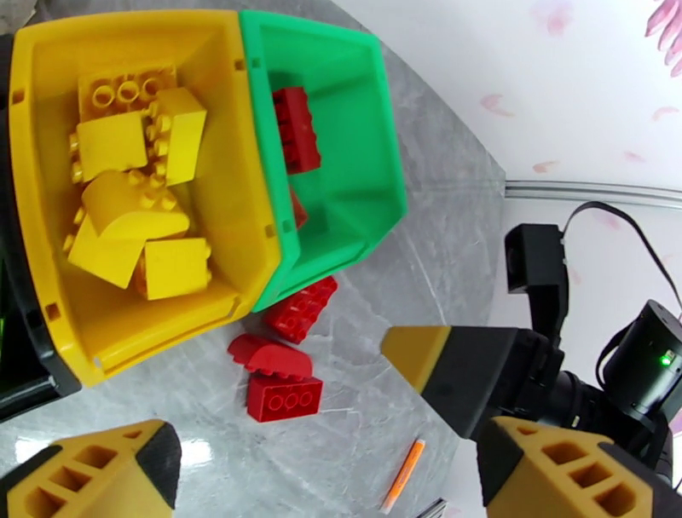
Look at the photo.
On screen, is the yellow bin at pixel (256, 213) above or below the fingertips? above
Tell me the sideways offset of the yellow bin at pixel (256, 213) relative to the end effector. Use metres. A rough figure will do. left by 0.04 m
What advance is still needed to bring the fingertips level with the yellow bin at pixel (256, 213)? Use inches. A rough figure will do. 4 in
